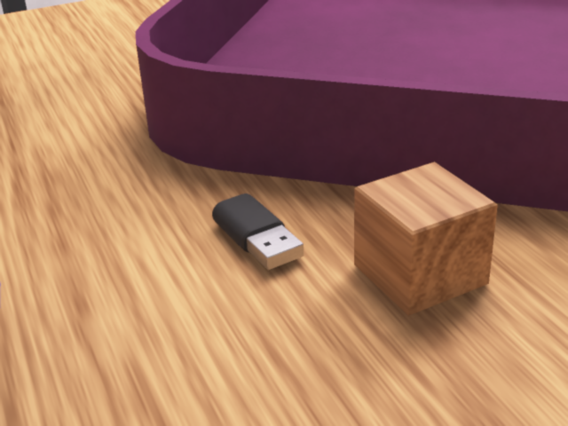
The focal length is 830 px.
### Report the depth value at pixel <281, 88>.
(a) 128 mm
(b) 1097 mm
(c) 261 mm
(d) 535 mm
(c)

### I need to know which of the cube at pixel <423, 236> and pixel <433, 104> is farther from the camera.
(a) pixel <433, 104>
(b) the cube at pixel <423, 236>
(a)

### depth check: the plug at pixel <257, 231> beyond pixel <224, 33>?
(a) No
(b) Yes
(a)

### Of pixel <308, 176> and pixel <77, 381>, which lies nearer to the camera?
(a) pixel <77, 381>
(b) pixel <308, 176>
(a)

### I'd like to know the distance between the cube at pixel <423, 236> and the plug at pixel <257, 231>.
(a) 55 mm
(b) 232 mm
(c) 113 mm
(a)

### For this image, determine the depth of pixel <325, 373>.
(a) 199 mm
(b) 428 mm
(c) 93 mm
(a)

